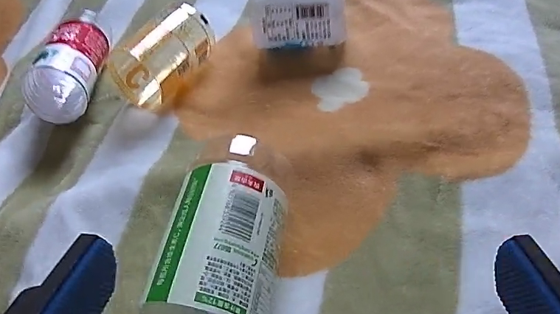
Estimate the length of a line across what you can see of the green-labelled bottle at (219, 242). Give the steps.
True span ≈ 5.7 cm
Edges: (167, 229), (278, 258)
Span in the image = √((278 − 167)² + (258 − 229)²) = 115 px
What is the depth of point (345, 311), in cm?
22.0
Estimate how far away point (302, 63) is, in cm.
37.8
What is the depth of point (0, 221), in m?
0.297
